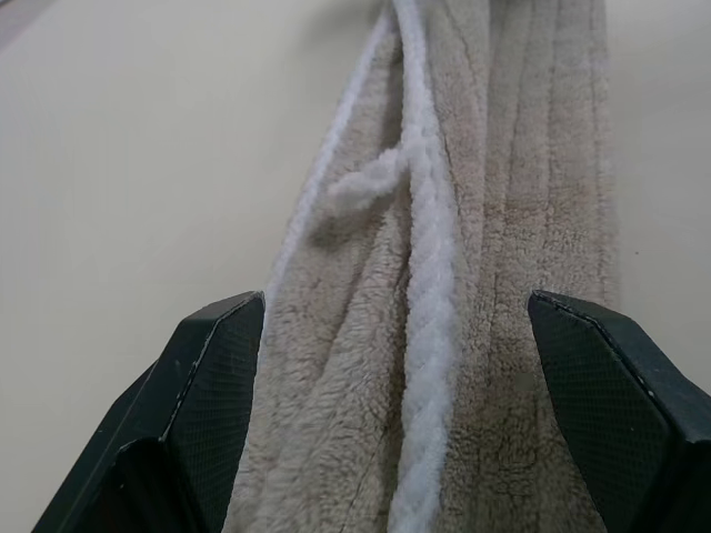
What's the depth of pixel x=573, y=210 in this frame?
12.6 centimetres.
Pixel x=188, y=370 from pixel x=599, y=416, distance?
6.5 centimetres.
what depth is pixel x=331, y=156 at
14.5 centimetres.
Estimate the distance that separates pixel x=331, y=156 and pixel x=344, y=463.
9.7 centimetres.
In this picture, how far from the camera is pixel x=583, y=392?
7.5 centimetres.
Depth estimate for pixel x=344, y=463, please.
8.3 centimetres.
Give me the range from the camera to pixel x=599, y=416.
7.0 centimetres.
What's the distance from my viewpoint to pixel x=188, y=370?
6.4 centimetres.
